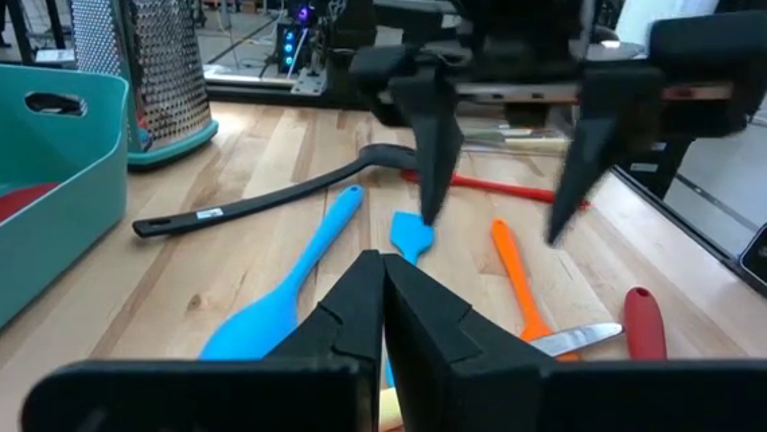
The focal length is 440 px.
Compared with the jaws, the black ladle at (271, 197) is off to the left.
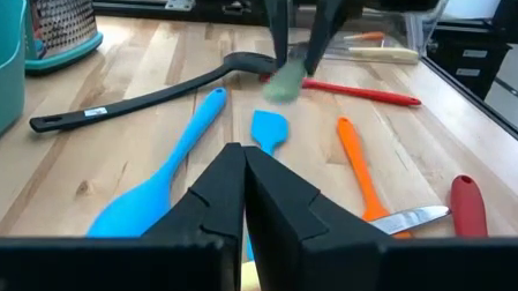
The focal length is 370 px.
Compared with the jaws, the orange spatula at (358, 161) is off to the right.
